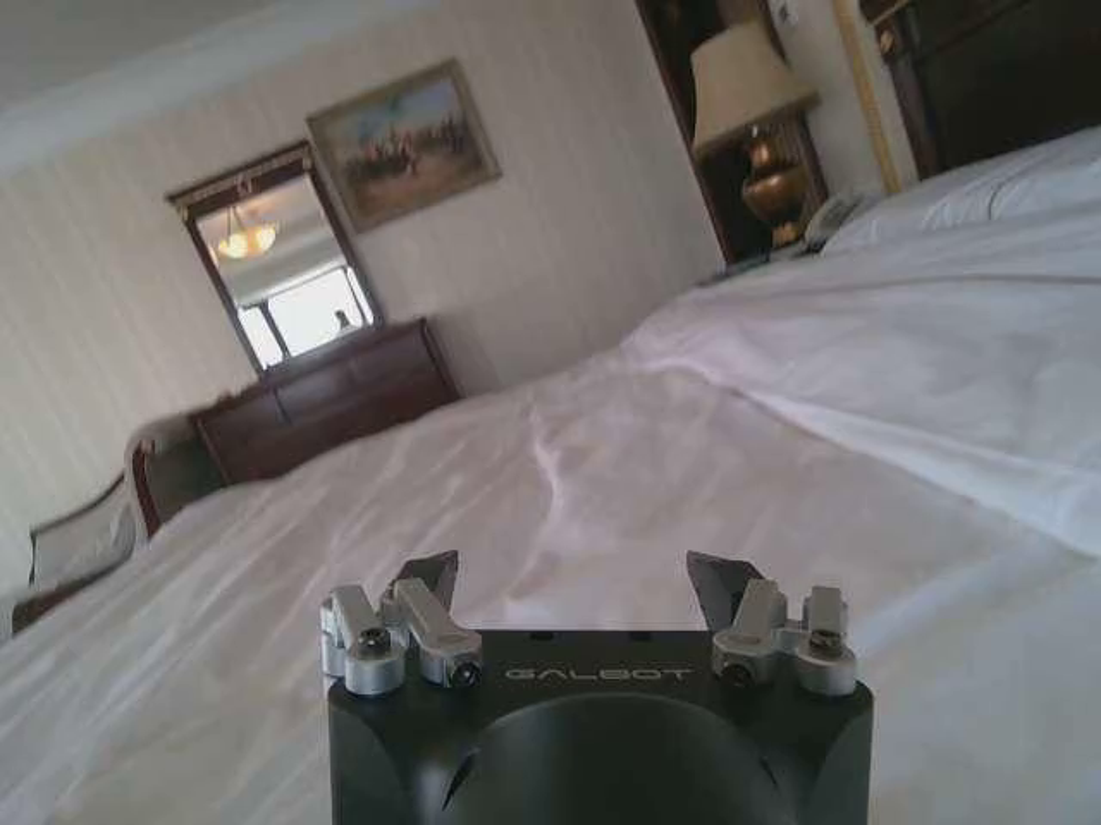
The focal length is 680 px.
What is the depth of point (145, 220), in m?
3.282
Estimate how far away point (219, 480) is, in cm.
331.5
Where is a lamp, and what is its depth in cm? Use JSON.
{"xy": [250, 241], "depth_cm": 332.2}
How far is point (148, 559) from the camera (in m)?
1.201
